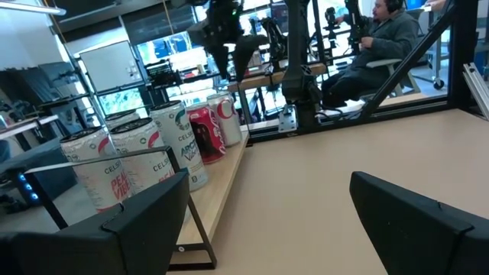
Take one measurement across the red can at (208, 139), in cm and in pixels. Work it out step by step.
Actual span ≈ 12.3 cm
Endpoints: (198, 104), (215, 160)
Apparent span = √((215 - 198)² + (160 - 104)²) = 59 px
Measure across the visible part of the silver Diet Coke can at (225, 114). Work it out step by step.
Actual span ≈ 12.2 cm
Endpoints: (217, 93), (237, 142)
Apparent span = √((237 - 217)² + (142 - 93)²) = 53 px
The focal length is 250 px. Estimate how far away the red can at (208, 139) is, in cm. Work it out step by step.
Distance = focal length × actual span / apparent span = 250 × 12.3 / 59 = 52.1 cm
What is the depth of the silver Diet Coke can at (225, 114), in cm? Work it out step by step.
Distance = focal length × actual span / apparent span = 250 × 12.2 / 53 = 57.5 cm
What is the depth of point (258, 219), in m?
0.41
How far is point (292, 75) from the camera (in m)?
0.62
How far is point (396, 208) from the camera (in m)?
0.08
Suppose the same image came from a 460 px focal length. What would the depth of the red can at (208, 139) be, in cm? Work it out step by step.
Distance = focal length × actual span / apparent span = 460 × 12.3 / 59 = 95.9 cm
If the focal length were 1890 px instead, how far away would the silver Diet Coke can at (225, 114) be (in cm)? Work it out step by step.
Distance = focal length × actual span / apparent span = 1890 × 12.2 / 53 = 435.1 cm
